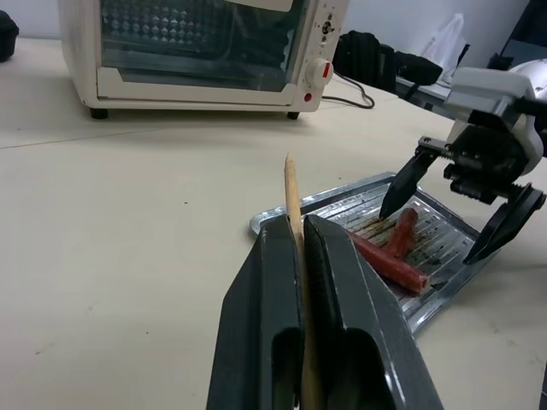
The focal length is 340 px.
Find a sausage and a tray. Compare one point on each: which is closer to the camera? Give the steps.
Sausage: at (402, 239), depth ≈ 27.5 cm
Tray: at (445, 239), depth ≈ 31.2 cm
Depths: 27.5 < 31.2
Closer to the camera: sausage
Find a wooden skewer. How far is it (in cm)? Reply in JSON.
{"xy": [312, 392], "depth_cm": 6.5}
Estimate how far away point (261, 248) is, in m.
0.075
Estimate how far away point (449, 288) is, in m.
0.252
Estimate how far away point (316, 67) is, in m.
0.456
